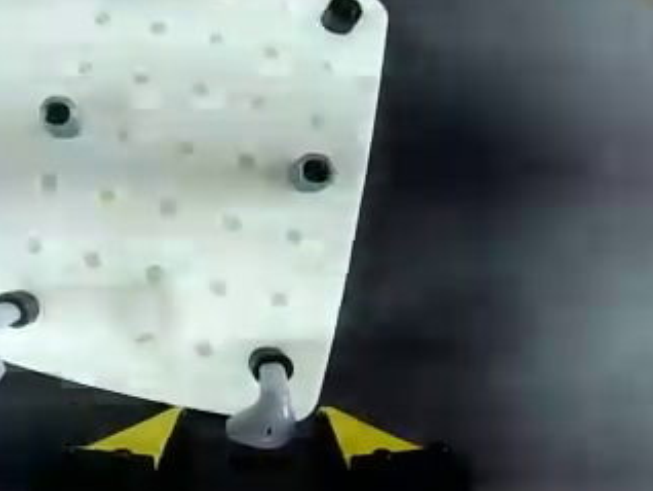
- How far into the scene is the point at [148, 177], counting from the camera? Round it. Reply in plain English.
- Maybe 12 centimetres.
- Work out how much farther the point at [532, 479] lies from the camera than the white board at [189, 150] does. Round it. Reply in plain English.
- My estimate is 5 centimetres.
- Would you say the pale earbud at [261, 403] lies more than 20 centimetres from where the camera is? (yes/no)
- No
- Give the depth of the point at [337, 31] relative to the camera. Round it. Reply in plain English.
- 14 centimetres.
